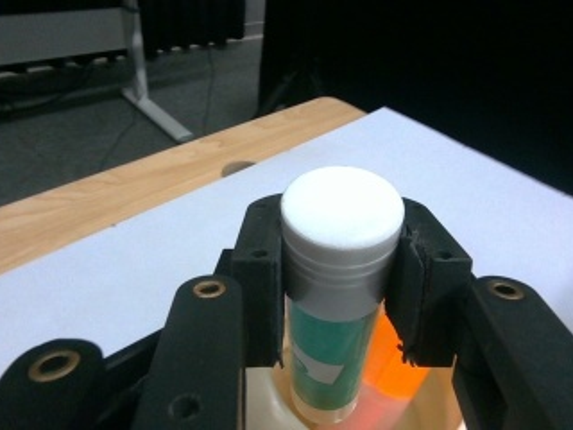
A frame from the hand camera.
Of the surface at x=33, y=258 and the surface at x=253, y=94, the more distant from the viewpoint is the surface at x=253, y=94.
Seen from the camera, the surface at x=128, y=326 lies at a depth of 9.7 inches.
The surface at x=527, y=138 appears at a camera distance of 39.3 inches.
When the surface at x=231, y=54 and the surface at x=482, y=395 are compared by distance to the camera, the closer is the surface at x=482, y=395.
